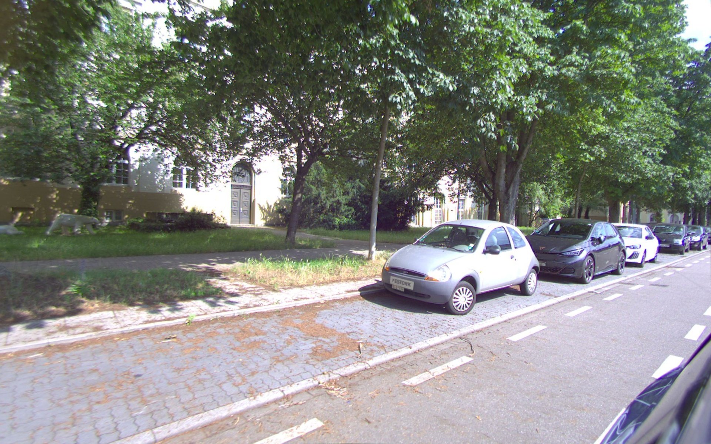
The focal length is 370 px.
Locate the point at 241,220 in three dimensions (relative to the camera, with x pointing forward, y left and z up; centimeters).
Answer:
(2745, 815, -21)

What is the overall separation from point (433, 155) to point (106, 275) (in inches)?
673

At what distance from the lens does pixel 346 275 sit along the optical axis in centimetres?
787

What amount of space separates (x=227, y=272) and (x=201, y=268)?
2.89 feet

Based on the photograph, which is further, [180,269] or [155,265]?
[155,265]

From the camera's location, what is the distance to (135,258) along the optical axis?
8.93 meters

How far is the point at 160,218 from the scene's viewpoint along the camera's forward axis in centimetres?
1898

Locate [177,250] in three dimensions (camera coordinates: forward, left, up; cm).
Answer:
(1021, 481, -88)

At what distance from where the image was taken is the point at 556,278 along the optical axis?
364 inches

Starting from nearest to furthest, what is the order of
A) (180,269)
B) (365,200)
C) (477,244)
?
(477,244) → (180,269) → (365,200)

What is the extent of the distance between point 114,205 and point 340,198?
13.5 m

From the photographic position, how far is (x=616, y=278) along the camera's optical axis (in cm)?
985

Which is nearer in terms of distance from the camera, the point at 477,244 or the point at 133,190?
the point at 477,244

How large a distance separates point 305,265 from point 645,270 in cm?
1079

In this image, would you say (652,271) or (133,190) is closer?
(652,271)

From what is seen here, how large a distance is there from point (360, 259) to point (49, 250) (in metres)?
7.65

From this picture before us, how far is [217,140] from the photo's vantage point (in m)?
18.1

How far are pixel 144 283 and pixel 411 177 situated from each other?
16.7m

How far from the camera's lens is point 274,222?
28.5 m

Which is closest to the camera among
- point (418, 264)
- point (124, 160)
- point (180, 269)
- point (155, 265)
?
point (418, 264)

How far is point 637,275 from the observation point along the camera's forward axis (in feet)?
35.1

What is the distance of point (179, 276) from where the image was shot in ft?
22.2

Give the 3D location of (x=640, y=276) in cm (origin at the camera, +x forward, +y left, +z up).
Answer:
(1032, -814, -160)
